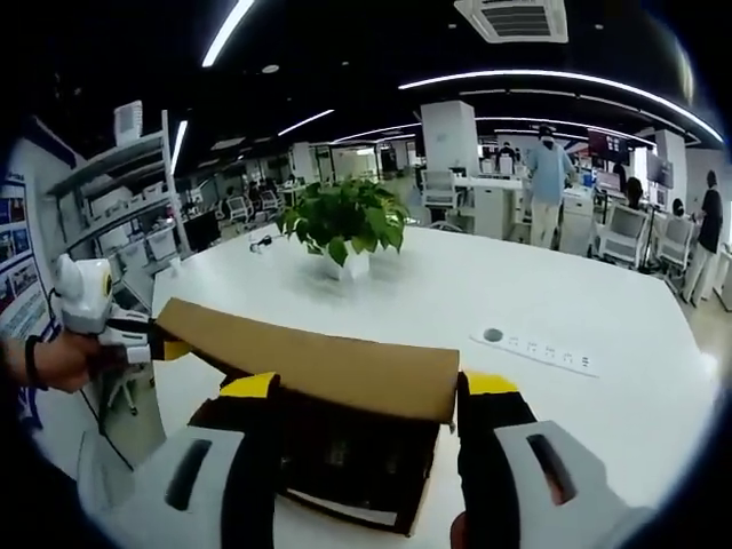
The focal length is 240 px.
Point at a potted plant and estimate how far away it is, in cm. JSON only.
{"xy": [341, 220], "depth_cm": 60.0}
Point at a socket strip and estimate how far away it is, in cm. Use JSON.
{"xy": [530, 348], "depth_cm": 36.7}
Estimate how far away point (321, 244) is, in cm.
63.9
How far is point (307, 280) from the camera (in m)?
0.759
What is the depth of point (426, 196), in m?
3.150
